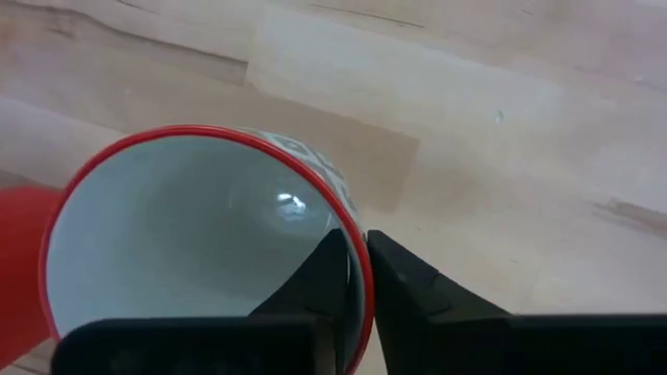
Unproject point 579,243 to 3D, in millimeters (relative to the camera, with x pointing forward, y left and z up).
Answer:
(174, -128, -29)

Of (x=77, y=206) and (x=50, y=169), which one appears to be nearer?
(x=77, y=206)

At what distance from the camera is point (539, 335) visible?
1.40 inches

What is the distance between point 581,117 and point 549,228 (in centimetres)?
5.8

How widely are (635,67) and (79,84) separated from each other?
29.1 cm

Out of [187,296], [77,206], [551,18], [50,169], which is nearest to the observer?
[77,206]

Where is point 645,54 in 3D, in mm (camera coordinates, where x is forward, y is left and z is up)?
(157, -147, 63)

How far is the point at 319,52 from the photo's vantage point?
175mm

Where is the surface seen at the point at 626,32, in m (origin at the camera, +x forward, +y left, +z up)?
(0.157, -0.138, 0.073)

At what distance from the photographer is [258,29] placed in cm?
17.6

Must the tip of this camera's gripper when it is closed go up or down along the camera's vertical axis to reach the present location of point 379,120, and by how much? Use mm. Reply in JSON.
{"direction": "up", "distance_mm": 54}

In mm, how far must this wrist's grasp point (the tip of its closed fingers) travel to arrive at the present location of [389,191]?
77

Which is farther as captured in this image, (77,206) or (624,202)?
(624,202)

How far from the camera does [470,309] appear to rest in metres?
0.060

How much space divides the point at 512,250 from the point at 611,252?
0.160ft

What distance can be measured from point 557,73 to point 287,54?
0.441ft

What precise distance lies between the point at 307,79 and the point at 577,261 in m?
0.171

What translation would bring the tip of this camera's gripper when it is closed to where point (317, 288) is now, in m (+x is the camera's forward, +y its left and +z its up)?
(-0.042, 0.014, -0.001)

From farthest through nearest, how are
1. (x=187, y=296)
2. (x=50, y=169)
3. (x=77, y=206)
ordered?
(x=50, y=169) > (x=187, y=296) > (x=77, y=206)

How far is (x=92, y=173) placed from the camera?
9.4 cm

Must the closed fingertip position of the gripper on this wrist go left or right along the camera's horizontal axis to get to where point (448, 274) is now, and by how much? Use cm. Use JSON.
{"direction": "right", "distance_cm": 5.3}

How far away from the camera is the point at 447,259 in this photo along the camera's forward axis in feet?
0.603

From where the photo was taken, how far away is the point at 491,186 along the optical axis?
175mm

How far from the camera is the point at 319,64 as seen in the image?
0.576 feet

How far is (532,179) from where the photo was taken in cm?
17.2
